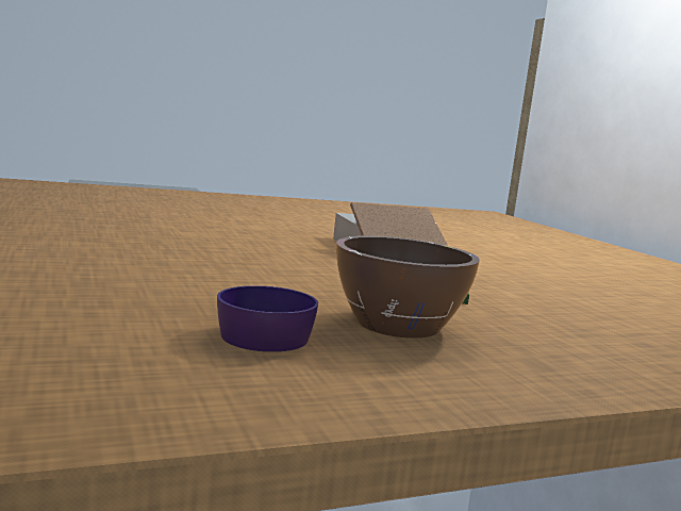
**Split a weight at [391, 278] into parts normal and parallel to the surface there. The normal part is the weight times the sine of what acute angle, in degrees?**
11 degrees

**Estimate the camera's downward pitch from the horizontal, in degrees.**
11 degrees

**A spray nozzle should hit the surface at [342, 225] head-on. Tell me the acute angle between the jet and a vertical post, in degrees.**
89 degrees

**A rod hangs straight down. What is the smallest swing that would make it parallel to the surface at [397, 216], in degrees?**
64 degrees

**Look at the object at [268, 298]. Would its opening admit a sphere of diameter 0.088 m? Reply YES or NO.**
NO

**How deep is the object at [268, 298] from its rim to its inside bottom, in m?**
0.020 m

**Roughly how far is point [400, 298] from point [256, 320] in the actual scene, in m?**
0.088 m

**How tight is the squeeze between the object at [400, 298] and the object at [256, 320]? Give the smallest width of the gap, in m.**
0.026 m

